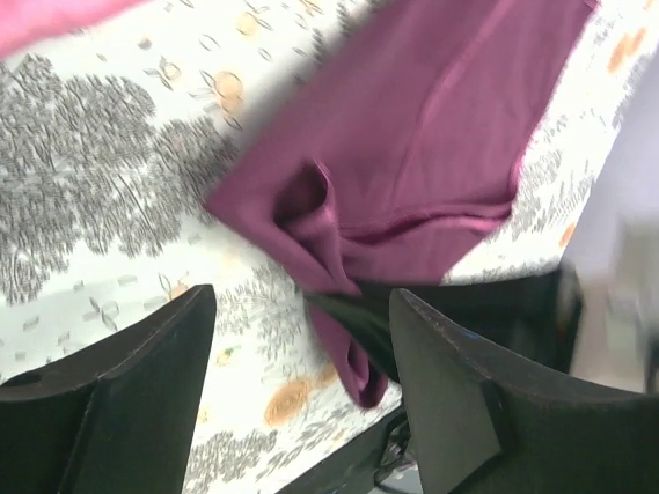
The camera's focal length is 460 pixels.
shallower of point [131, 185] and point [502, 319]: Point [131, 185]
point [512, 281]-point [653, 242] closer to camera: Point [653, 242]
point [535, 390] depth value: 0.070 meters
